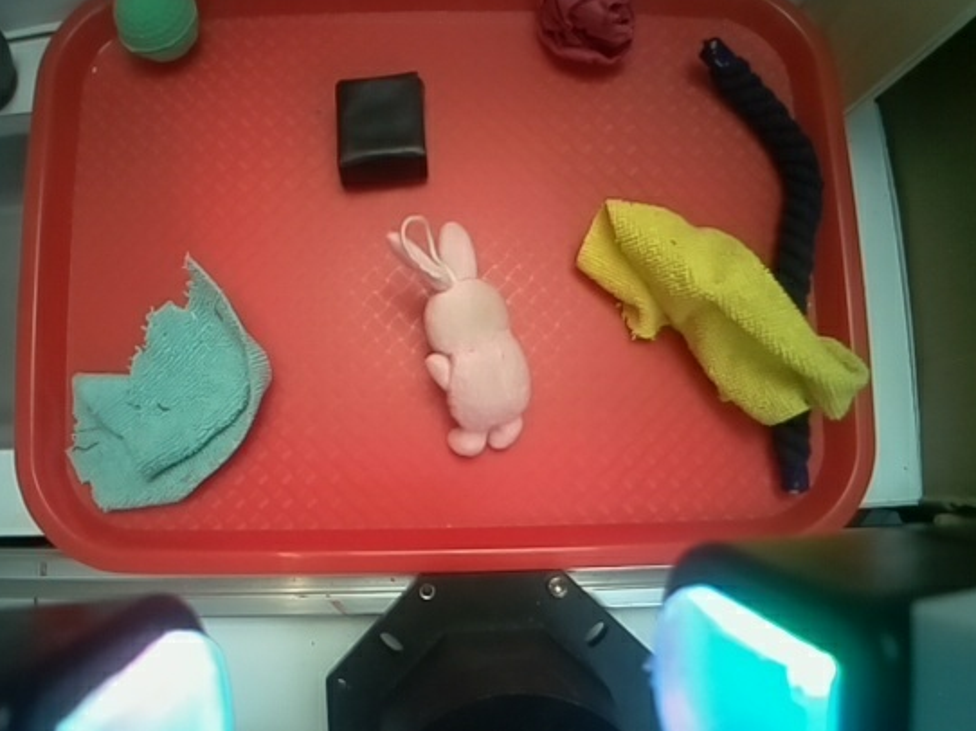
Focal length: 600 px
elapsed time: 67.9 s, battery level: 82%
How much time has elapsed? 67.9 s
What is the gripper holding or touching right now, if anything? Nothing
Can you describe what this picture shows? A red tray seen from above holds a pink bunny toy, a yellow cloth, a torn teal cloth, a black box-like object, a dark twisted rope-like piece, a green ball and a crumpled dark red item, with parts of a gripper at the bottom edge.
Find the distance between the green dimpled ball at pixel (159, 17) and the camera. [inches] Use a full sentence. The range from the camera to the green dimpled ball at pixel (159, 17) is 10.6 inches.
